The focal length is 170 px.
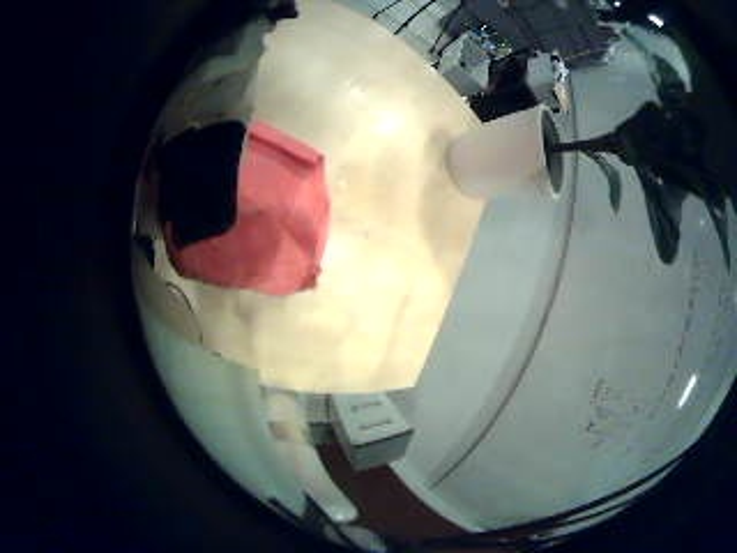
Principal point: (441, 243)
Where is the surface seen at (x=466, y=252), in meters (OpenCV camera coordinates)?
(0.065, 0.023, 0.455)

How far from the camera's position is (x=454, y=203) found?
0.403 meters

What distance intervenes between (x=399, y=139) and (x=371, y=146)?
0.190 ft

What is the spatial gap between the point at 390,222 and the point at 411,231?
48 mm

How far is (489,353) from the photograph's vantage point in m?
0.721

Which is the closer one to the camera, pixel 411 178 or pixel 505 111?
pixel 411 178

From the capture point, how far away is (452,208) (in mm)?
401

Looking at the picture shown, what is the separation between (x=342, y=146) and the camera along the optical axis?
229 millimetres

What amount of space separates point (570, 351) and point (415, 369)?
59.5 centimetres

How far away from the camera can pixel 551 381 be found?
50.1cm

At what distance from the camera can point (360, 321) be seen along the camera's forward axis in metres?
0.291

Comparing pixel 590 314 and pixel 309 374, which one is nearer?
pixel 309 374

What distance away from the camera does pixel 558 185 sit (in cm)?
31.4

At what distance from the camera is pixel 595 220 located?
60.3cm

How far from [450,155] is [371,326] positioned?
15.64 inches

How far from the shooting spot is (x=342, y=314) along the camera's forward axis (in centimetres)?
26.7

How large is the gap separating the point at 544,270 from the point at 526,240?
174 millimetres

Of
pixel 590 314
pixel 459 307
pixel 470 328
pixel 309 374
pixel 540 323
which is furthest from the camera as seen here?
pixel 459 307

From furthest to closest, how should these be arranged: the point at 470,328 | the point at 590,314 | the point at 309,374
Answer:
the point at 470,328 → the point at 590,314 → the point at 309,374

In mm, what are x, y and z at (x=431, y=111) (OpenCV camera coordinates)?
(-22, -290, 322)

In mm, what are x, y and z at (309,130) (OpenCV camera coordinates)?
(-202, -174, 190)

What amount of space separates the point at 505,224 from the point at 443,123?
0.673 metres
